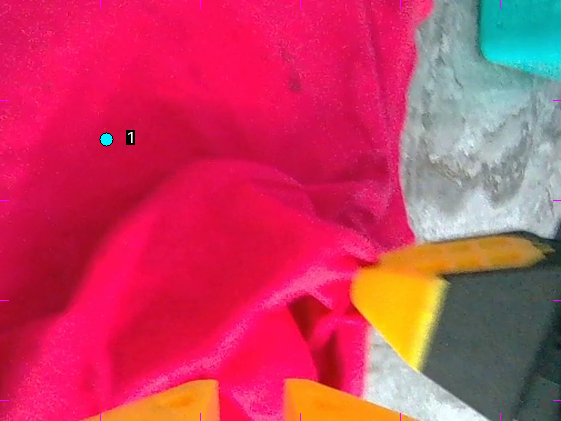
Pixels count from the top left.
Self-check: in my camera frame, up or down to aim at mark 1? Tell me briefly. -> Up, as the camera sees it.
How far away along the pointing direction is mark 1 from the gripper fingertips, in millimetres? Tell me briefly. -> Still 86 mm.
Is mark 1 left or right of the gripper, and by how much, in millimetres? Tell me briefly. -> For mark 1: 52 mm left.
